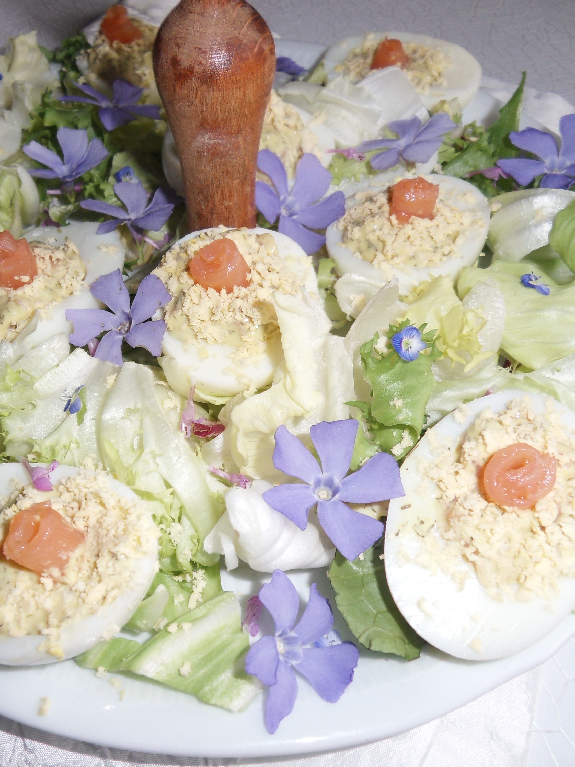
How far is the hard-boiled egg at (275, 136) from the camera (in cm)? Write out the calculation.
Endpoints: (165, 176), (316, 121)
True size ≈ 5.3 cm
Size in pixels = √((316 - 165)² + (176 - 121)²) = 161 px
Focal length ≈ 710 px
Depth = focal length · true size / size in pixels = 710 · 5.3 / 161 = 23.4 cm
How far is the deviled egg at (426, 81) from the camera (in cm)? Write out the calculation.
Endpoints: (333, 44), (479, 87)
True size ≈ 5.5 cm
Size in pixels = √((479 - 333)² + (87 - 44)²) = 152 px
Depth = focal length · true size / size in pixels = 710 · 5.5 / 152 = 25.7 cm
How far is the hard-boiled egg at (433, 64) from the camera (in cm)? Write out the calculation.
Endpoints: (328, 48), (477, 91)
True size ≈ 5.6 cm
Size in pixels = √((477 - 328)² + (91 - 48)²) = 155 px
Depth = focal length · true size / size in pixels = 710 · 5.6 / 155 = 25.7 cm
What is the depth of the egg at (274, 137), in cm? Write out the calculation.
Endpoints: (164, 173), (314, 120)
True size ≈ 5.3 cm
Size in pixels = √((314 - 164)² + (173 - 120)²) = 159 px
Depth = focal length · true size / size in pixels = 710 · 5.3 / 159 = 23.7 cm
